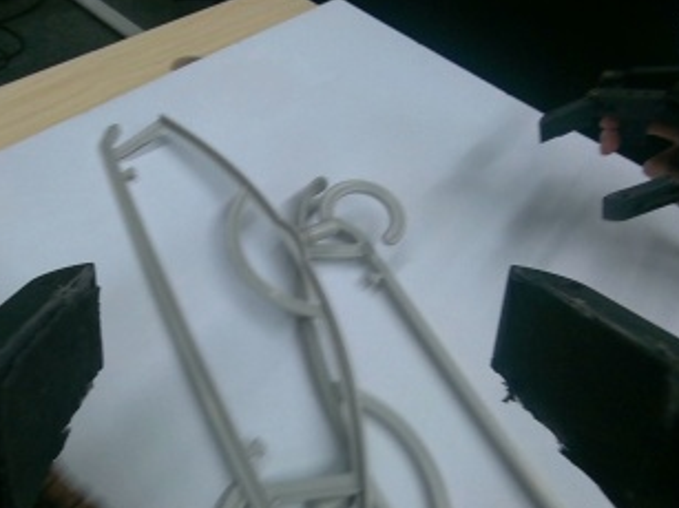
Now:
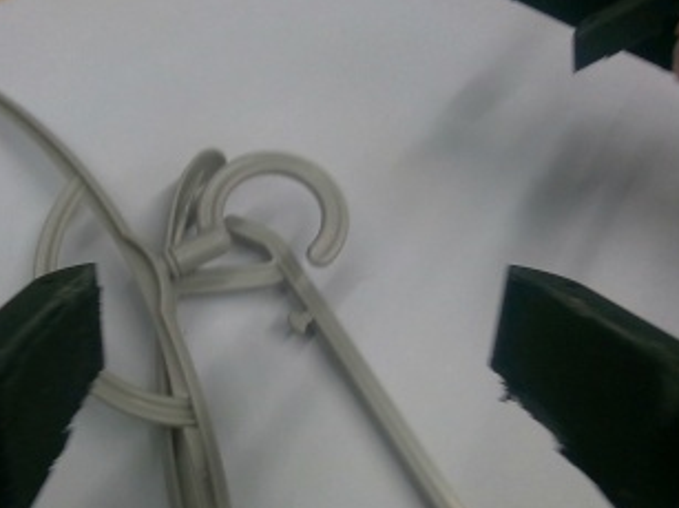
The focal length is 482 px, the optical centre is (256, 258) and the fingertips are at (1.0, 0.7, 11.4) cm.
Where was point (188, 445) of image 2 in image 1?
[317, 329]
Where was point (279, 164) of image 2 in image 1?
[364, 188]
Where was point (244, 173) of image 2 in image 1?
[343, 192]
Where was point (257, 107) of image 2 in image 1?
[342, 152]
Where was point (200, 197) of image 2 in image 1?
[321, 201]
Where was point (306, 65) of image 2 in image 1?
[372, 127]
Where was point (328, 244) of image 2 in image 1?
[395, 232]
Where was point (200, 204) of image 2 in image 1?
[322, 205]
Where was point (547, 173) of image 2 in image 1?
[526, 206]
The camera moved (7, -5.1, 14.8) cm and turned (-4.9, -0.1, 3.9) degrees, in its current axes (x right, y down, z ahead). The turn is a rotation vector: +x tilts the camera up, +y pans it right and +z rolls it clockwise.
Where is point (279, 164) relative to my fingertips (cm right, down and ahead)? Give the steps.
In image 1: (364, 188)
Lens distortion: small
Corrected for the turn = (364, 188) rotated by (4.9, 0.1, -3.9) degrees = (360, 138)
Shift in x = 360 − 279 = 81 px
Pixels from centre = 360 − 256 = 104 px
Depth = (focal length × move right − pixels from centre × move ahead) ÷ shift = (482 × 7 − 104 × 14.8) ÷ 81 = (3374 − 1539.2) ÷ 81 = 1834.8 ÷ 81 = 22.7 cm
Right of the camera = (x − centre x) × depth ÷ focal length = (279 − 256) × 22.7 ÷ 482 = 1.1 cm
Down from the camera = (y − centre y) × depth ÷ focal length = (164 − 258) × 22.7 ÷ 482 = -4.4 cm
From the fingertips = (right, down, depth) − fingertips = (1.1, -4.4, 22.7) − (1.0, 0.7, 11.4) = (0.1, -5.1, 11.3) cm
Between the fingers? no
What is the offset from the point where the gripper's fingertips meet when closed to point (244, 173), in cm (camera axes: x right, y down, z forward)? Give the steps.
In image 1: (343, 192)
Lens distortion: small
Corrected for the turn = (343, 192) rotated by (4.9, 0.1, -3.9) degrees = (339, 143)
Shift in x = 339 − 244 = 95 px
Pixels from centre = 339 − 256 = 83 px
Depth = (focal length × move right − pixels from centre × move ahead) ÷ shift = (482 × 7 − 83 × 14.8) ÷ 95 = (3374 − 1228.4) ÷ 95 = 2145.6 ÷ 95 = 22.6 cm
Right of the camera = (x − centre x) × depth ÷ focal length = (244 − 256) × 22.6 ÷ 482 = -0.6 cm
Down from the camera = (y − centre y) × depth ÷ focal length = (173 − 258) × 22.6 ÷ 482 = -4.0 cm
From the fingertips = (right, down, depth) − fingertips = (-0.6, -4.0, 22.6) − (1.0, 0.7, 11.4) = (-1.6, -4.7, 11.2) cm
Between the fingers? no
